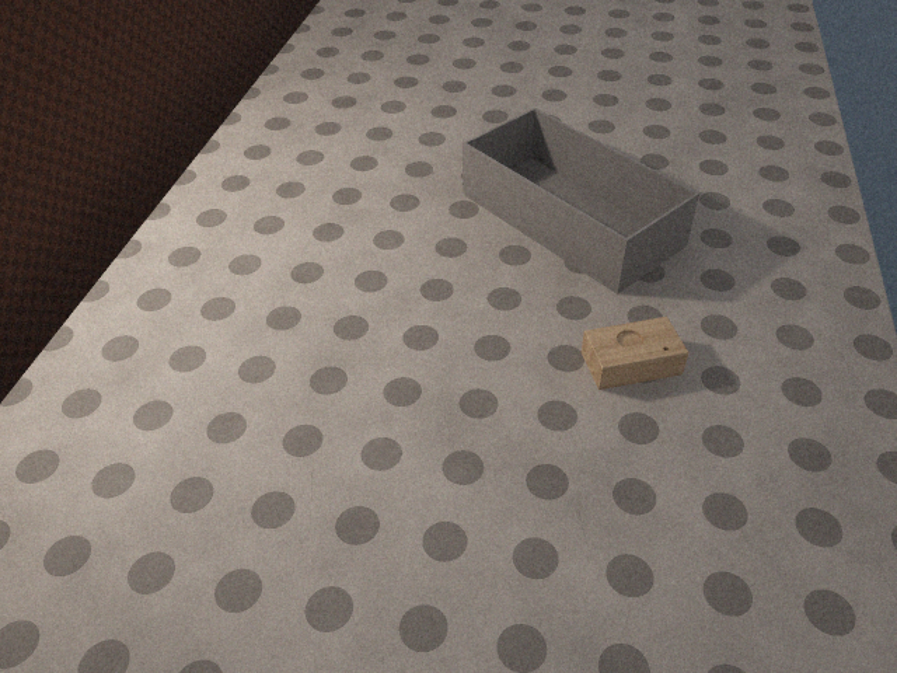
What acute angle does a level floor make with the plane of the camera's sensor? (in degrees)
45°

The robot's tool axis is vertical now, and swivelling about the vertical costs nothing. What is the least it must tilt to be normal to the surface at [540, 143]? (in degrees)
90°

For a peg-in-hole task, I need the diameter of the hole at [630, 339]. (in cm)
2 cm

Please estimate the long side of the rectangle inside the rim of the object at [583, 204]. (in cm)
19 cm

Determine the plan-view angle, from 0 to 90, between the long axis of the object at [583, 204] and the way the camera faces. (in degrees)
40°

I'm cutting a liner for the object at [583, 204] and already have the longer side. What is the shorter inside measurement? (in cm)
9 cm

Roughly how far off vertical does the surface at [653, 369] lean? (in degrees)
0°

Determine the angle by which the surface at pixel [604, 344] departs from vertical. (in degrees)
90°

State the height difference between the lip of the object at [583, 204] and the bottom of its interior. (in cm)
5 cm

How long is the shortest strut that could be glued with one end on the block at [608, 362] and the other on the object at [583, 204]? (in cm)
6 cm

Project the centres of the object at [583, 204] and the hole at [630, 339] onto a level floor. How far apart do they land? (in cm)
18 cm

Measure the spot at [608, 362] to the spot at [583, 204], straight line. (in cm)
22 cm

